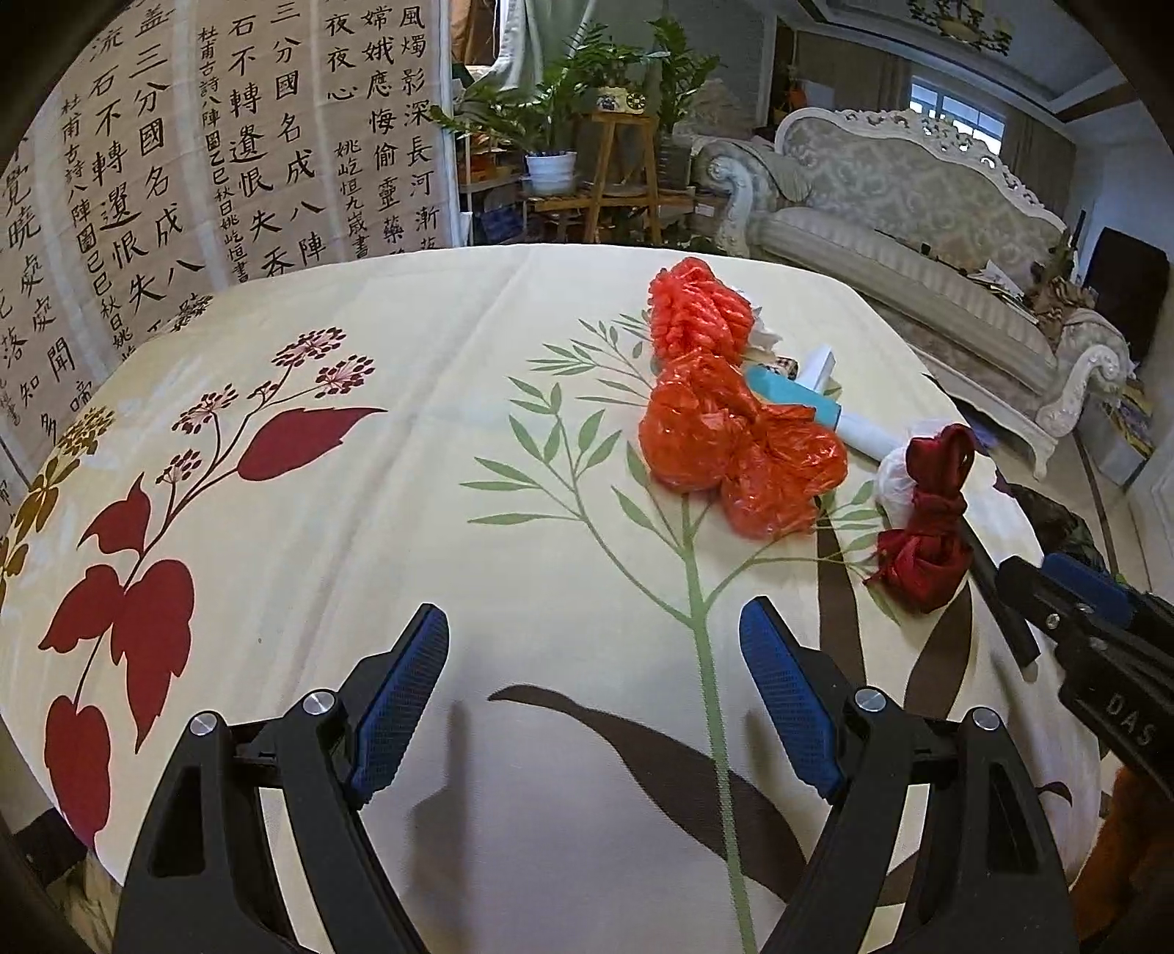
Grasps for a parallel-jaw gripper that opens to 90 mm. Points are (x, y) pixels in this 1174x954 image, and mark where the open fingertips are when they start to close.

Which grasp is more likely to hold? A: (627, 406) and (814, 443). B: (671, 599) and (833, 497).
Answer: A

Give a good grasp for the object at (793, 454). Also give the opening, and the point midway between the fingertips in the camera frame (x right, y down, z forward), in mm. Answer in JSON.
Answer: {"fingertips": [[632, 425], [842, 505]], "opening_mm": 90, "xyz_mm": [56, -12, 167]}

